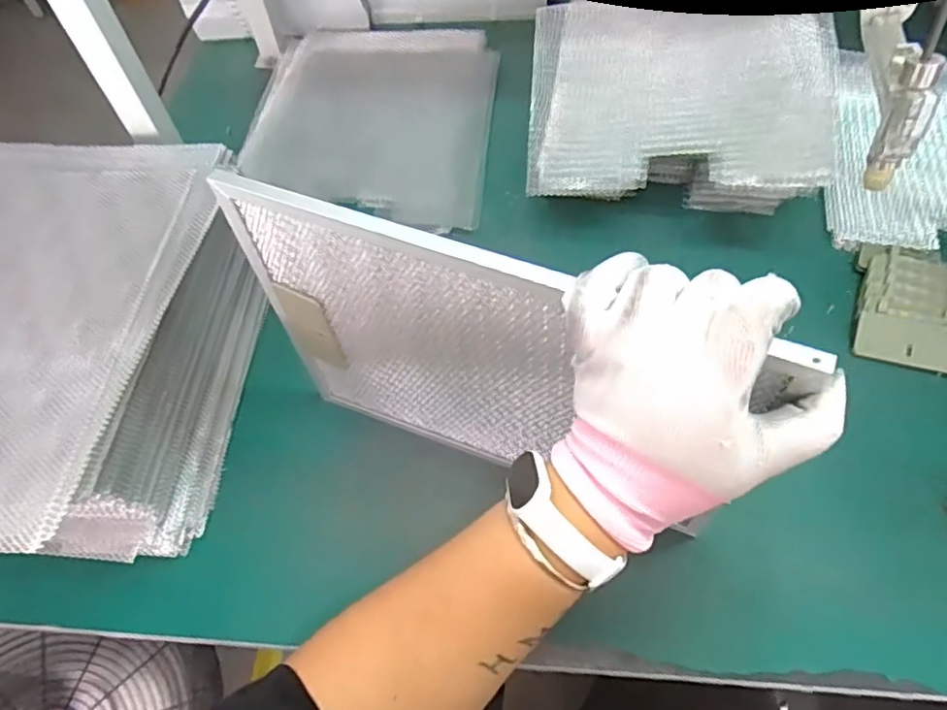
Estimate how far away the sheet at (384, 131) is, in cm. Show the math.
Endpoints: (238, 154), (487, 154)
Real size ≈ 31.2 cm
Size in the image = 487 − 238 = 249 px
Focal length ≈ 610 px
Depth = focal length × real size / size in the image = 610 × 31.2 / 249 = 76.4 cm
